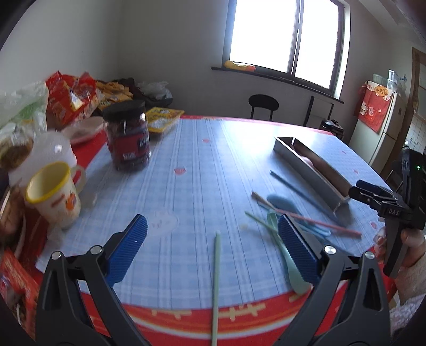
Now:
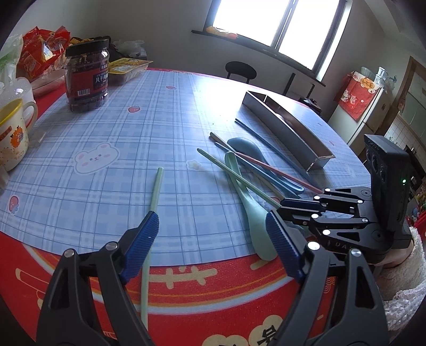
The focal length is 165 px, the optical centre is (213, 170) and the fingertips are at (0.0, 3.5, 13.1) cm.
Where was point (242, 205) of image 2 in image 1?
[282, 255]
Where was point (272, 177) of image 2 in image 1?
[305, 227]
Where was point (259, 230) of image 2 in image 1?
[295, 272]
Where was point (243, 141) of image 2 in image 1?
[280, 197]
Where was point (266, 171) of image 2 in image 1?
[300, 221]
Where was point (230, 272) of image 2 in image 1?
[275, 305]
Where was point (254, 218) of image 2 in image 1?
[291, 263]
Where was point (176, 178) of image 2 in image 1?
[230, 239]
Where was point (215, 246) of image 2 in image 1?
[263, 288]
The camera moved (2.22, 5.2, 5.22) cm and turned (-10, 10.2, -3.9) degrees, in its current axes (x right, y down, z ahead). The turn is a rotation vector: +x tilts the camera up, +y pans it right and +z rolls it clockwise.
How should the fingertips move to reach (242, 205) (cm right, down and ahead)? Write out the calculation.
Match in image 1: (282, 255)
Lens distortion: too large to triangulate
Depth ≈ 19.2 cm
Right of the camera = (x − centre x) × depth ÷ focal length = (242 − 213) × 19.2 ÷ 165 = 3.4 cm
Down from the camera = (y − centre y) × depth ÷ focal length = (205 − 170) × 19.2 ÷ 165 = 4.1 cm
Offset = (right, down, depth) − fingertips = (3.4, 4.1, 19.2) − (0.0, 3.5, 13.1) = (3.4, 0.6, 6.1) cm
Between the fingers? no
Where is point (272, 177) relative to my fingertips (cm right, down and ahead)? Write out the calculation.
Match in image 1: (305, 227)
Lens distortion: too large to triangulate
Depth ≈ 22.5 cm
Right of the camera ≈ 8.5 cm
Down from the camera ≈ 1.0 cm
Offset = (right, down, depth) − fingertips = (8.5, 1.0, 22.5) − (0.0, 3.5, 13.1) = (8.5, -2.5, 9.4) cm
Between the fingers? no
